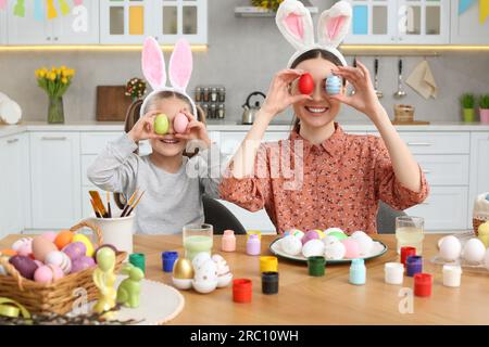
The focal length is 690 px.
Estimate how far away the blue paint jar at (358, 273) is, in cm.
139.3
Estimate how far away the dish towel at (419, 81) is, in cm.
499.2
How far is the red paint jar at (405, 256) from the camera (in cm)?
155.5
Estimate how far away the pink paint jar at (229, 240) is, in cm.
169.4
